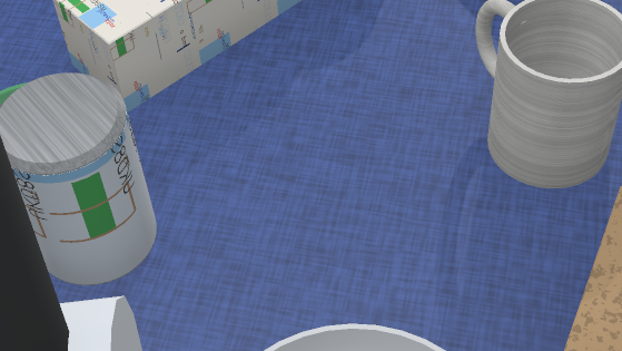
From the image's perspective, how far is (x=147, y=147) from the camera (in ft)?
2.28

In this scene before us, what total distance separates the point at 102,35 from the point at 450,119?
231 millimetres

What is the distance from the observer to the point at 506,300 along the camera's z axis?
0.61m

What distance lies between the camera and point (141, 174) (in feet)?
1.99

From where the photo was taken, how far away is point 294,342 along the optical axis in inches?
21.62

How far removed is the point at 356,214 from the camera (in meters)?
0.65

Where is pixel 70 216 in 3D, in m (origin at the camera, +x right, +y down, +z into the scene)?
(-0.130, 0.022, 0.572)

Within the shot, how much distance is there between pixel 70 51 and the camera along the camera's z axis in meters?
0.74

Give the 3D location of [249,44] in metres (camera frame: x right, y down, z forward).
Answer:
(-0.043, -0.093, 0.755)

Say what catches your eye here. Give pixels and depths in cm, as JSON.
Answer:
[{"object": "can", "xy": [79, 176], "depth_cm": 55.1}, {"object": "mug", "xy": [550, 110], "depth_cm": 60.7}]

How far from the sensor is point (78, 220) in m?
0.58

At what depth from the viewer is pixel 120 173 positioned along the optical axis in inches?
22.55
